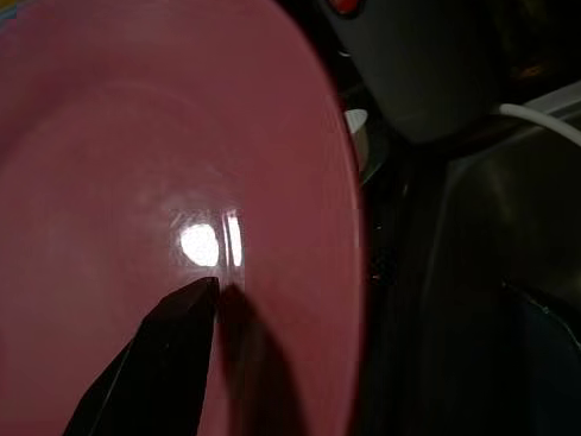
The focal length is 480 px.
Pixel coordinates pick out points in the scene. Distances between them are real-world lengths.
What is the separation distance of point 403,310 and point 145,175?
0.708 feet

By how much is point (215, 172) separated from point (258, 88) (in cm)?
2.5

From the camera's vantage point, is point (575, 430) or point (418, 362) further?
point (418, 362)

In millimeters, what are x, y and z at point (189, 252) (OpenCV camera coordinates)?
(-25, 9, 122)

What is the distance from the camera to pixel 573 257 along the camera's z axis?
465mm

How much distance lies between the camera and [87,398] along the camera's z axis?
0.234 ft

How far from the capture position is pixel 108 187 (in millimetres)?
144

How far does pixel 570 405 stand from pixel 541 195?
417mm

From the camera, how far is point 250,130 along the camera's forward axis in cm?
10.9

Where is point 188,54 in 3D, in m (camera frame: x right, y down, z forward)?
(-0.025, -0.041, 0.122)

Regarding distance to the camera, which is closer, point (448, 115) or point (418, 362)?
point (418, 362)

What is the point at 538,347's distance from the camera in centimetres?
8.3

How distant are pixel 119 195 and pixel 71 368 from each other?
0.159 ft

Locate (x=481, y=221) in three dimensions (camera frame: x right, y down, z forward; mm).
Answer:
(175, 3, 429)

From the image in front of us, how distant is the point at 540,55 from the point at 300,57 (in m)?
0.448

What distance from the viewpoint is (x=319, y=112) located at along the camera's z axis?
0.086 metres

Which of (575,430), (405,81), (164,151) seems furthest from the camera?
(405,81)

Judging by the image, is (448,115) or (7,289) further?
(448,115)

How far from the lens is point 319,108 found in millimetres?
86

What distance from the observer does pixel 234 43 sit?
10.9 centimetres

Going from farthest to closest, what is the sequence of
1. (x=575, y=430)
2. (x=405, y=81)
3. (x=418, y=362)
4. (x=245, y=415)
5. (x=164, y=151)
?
1. (x=405, y=81)
2. (x=418, y=362)
3. (x=164, y=151)
4. (x=245, y=415)
5. (x=575, y=430)

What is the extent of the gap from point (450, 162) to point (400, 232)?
0.447 feet

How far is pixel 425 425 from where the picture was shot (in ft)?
0.830
